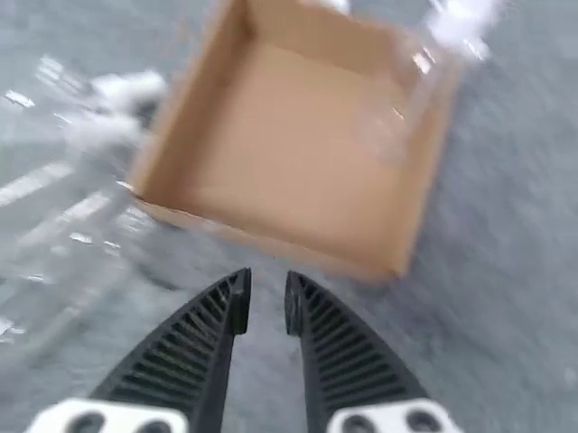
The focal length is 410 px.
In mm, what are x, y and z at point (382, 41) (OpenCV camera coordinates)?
(57, -117, 272)

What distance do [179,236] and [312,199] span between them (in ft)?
0.29

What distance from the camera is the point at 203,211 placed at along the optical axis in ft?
0.87

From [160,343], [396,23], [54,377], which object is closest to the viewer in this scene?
[160,343]

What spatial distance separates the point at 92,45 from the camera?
29.2 centimetres

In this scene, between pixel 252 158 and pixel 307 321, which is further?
pixel 252 158

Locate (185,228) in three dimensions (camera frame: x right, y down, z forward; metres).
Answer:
(-0.071, 0.007, 0.258)

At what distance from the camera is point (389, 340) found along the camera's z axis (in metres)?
0.25

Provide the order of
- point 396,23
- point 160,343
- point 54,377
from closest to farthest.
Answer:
point 160,343
point 54,377
point 396,23

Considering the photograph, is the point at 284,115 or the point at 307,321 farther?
the point at 284,115

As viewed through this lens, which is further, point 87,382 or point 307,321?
point 87,382

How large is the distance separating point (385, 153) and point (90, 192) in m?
0.20

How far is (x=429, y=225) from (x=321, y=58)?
14.3cm

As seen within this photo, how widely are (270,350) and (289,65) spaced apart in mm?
200

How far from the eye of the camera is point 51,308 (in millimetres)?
240

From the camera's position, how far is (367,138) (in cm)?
28.5

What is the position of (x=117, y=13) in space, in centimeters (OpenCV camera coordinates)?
(-13.3, -15.1, 30.4)

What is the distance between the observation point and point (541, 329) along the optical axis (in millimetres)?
257

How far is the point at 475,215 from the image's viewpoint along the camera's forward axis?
273mm

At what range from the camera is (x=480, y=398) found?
0.24m

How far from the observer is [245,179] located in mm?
274

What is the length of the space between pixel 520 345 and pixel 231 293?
21.7 cm

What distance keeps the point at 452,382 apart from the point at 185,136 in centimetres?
22.3
